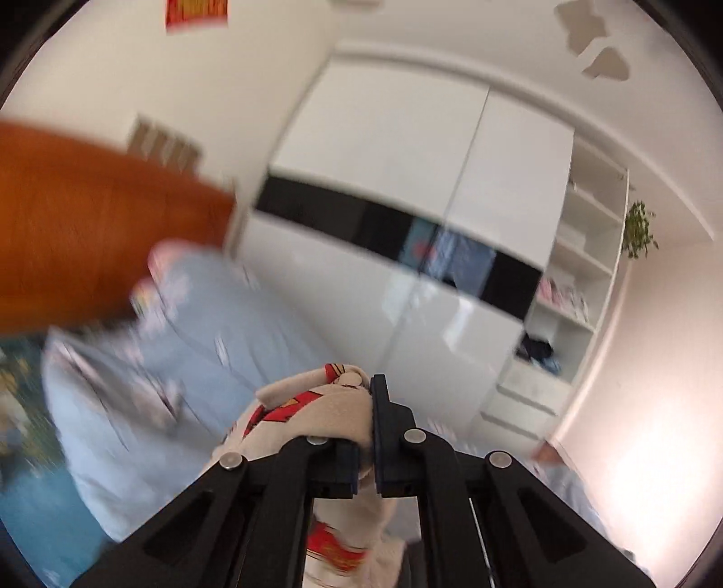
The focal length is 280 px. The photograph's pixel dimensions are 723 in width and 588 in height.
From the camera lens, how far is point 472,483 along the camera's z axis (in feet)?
0.194

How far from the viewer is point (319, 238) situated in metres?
1.380

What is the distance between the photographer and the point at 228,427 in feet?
1.926

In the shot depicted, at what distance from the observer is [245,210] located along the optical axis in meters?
1.470

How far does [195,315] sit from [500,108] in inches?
66.81

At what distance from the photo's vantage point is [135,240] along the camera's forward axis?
74.7 centimetres

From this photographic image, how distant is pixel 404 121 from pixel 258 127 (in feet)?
2.665

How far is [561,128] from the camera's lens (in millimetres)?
986

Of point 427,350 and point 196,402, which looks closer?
point 196,402

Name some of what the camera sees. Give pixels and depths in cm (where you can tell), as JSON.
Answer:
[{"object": "white wardrobe", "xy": [407, 226], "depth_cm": 127.4}, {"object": "cream garment", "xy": [312, 407]}]

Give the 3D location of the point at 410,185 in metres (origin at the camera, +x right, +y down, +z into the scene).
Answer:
(0.245, -0.608, 1.248)

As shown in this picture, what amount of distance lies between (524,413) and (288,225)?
5.401 ft

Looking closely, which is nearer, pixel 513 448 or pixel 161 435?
pixel 161 435

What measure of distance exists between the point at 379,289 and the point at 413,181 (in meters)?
0.566

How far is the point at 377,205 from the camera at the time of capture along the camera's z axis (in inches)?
51.03

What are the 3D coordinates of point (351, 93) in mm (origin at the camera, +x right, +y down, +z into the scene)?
(-49, -1268, 1270)

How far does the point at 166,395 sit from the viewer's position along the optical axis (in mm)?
529

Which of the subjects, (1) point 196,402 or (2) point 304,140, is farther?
(2) point 304,140
